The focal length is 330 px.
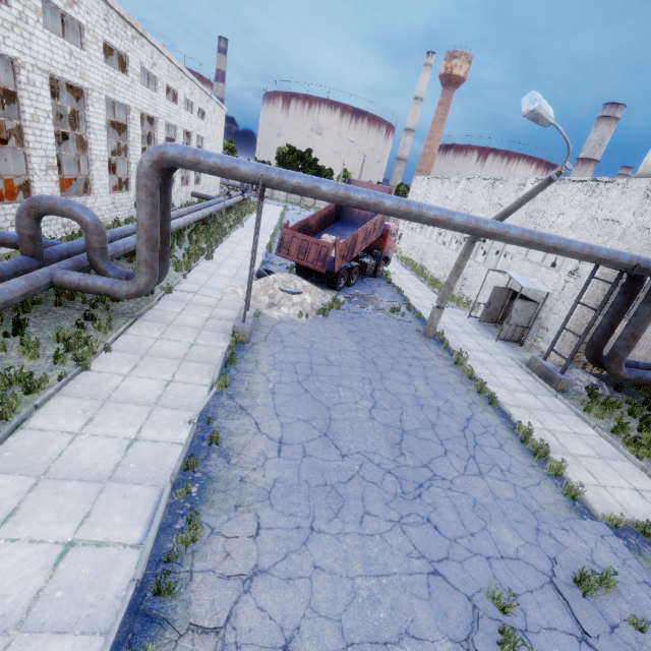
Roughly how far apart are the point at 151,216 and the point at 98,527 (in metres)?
7.49

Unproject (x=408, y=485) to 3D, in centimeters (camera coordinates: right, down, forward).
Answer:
(174, 336, 683)

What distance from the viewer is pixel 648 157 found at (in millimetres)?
30219

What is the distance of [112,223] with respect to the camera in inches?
763

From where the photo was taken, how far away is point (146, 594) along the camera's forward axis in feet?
13.8

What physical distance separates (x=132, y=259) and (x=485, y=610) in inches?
667

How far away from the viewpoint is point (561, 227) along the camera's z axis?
15328 millimetres

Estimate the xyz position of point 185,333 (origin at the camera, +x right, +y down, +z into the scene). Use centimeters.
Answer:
(-449, 25, 1046)

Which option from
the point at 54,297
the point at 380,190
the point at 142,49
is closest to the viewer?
the point at 54,297

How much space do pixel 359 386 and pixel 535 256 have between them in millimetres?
22891

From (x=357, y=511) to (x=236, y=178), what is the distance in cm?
849

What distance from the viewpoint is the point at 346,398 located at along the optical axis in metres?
9.18

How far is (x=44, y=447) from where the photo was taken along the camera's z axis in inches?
229

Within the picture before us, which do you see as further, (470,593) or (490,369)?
(490,369)

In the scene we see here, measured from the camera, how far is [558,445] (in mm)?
9375

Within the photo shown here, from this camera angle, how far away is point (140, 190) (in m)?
8.70

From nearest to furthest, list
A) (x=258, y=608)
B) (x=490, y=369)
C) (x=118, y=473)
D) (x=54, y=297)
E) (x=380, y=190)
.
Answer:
(x=258, y=608) → (x=118, y=473) → (x=54, y=297) → (x=490, y=369) → (x=380, y=190)

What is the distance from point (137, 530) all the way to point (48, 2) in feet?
65.9

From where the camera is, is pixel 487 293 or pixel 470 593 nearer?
pixel 470 593

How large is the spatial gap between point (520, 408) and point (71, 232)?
21.6 m

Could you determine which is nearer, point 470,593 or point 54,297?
point 470,593

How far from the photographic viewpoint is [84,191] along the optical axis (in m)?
18.7

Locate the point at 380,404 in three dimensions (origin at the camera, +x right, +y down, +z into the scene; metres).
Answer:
(1.58, 2.25, 9.27)
